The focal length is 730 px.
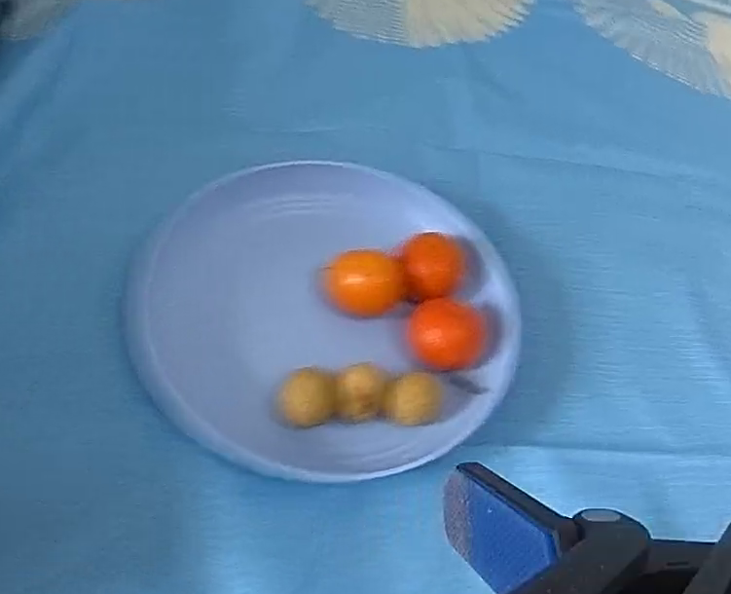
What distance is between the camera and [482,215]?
17.59 inches

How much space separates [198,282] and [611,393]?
0.234m

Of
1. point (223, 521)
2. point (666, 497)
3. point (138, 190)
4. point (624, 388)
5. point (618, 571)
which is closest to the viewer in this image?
point (618, 571)

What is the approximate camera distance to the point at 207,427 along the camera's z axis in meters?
0.321

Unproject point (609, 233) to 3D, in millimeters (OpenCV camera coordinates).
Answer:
(161, -40, 454)

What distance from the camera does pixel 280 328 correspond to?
375mm

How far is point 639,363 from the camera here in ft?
1.305

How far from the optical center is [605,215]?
1.515 ft

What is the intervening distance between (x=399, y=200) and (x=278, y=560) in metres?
0.215

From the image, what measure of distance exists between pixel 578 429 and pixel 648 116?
285mm

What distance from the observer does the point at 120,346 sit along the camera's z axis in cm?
35.8

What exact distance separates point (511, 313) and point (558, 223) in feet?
0.334

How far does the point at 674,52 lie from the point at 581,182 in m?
0.222

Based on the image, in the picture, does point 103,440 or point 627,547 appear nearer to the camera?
point 627,547

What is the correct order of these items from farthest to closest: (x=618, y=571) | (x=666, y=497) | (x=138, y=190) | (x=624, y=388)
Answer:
(x=138, y=190)
(x=624, y=388)
(x=666, y=497)
(x=618, y=571)

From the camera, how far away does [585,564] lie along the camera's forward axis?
0.085 metres

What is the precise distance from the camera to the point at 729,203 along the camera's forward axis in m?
0.488

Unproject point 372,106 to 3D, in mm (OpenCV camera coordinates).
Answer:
(7, -131, 490)

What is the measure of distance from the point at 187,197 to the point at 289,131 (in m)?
0.087

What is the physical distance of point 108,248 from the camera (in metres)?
0.392

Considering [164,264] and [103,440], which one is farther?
[164,264]

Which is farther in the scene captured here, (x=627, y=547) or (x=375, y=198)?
(x=375, y=198)

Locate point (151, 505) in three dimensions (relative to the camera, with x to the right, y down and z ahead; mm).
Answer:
(-95, 96, 312)
